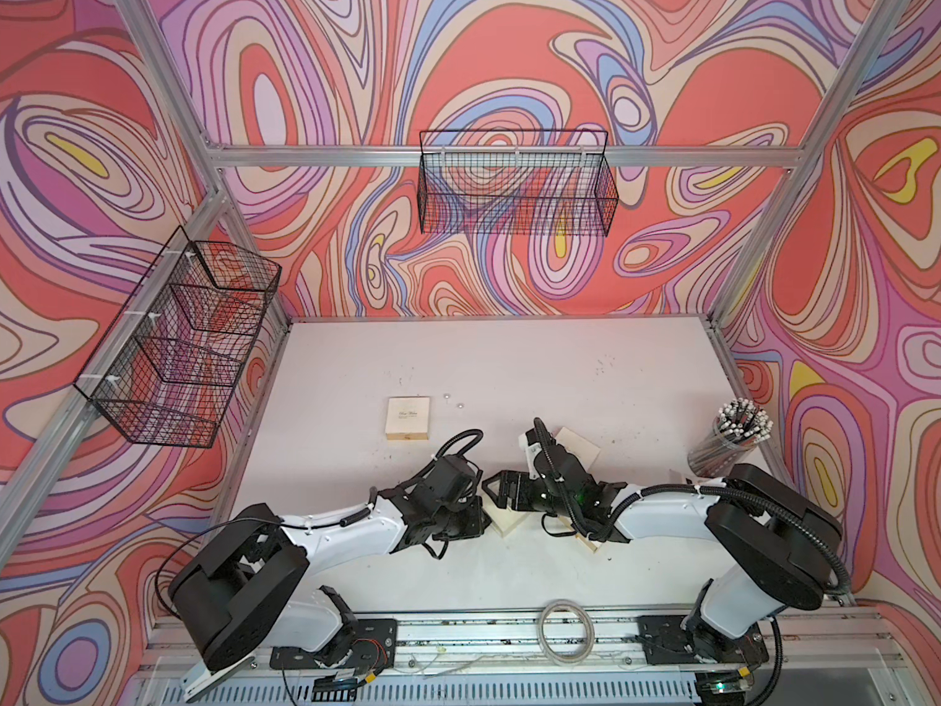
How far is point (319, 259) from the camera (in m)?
1.116
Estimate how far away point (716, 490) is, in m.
0.521
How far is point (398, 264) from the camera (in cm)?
113.3
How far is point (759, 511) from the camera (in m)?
0.524
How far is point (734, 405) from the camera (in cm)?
83.9
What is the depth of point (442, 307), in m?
1.240
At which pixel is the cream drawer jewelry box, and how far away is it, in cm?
(407, 418), 98.8 cm
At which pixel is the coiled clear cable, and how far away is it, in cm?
(582, 610), 76.2 cm
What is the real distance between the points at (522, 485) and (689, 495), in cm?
30.6
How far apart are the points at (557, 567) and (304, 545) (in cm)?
51.1
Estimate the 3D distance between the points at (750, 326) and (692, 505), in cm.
78.4
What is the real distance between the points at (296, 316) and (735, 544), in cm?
113.6
